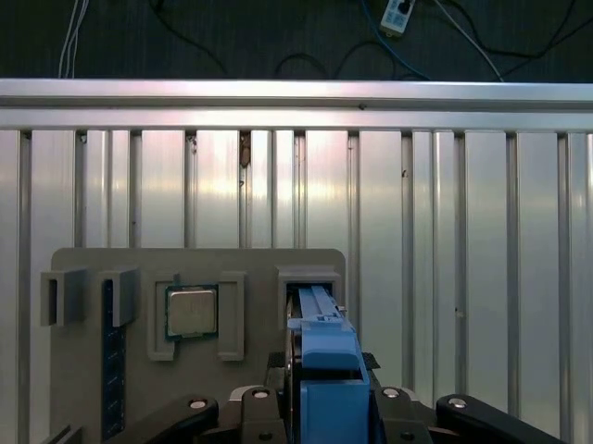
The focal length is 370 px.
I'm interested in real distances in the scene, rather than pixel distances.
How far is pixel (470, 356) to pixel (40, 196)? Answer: 33.8 centimetres
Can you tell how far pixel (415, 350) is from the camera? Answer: 27.0 centimetres
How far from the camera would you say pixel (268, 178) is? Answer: 27.0 centimetres
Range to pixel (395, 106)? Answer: 28.3 centimetres
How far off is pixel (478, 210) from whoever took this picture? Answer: 27.4 centimetres
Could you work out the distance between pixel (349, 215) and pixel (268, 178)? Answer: 6.6 centimetres
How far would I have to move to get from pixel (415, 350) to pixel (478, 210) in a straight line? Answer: 11.4 centimetres
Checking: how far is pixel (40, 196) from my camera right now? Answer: 26.5 centimetres
